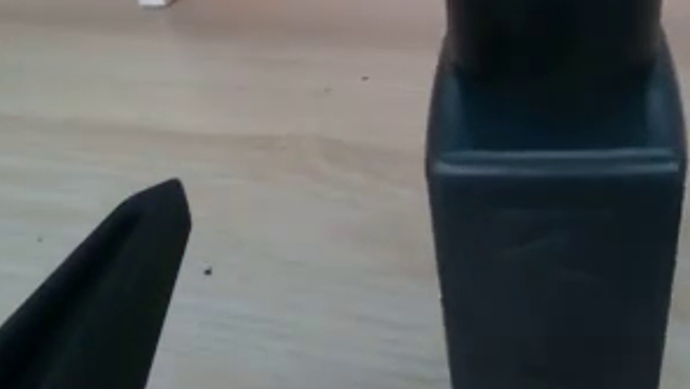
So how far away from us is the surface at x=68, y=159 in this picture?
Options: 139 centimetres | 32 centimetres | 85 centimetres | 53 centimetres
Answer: 32 centimetres
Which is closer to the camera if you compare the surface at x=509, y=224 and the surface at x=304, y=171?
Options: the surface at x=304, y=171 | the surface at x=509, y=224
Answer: the surface at x=509, y=224
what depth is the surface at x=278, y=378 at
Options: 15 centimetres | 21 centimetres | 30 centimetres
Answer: 21 centimetres
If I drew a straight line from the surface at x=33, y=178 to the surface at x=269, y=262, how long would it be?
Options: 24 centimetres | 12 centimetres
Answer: 12 centimetres
